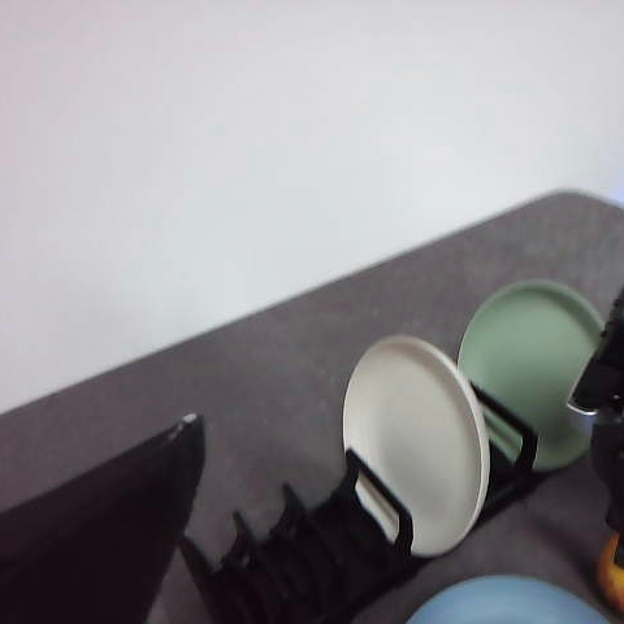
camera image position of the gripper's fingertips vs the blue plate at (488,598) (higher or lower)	Higher
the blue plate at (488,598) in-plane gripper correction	Right by 7.6 centimeters and down by 34.2 centimeters
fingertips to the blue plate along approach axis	28.1 centimeters
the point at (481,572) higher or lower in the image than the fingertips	Lower
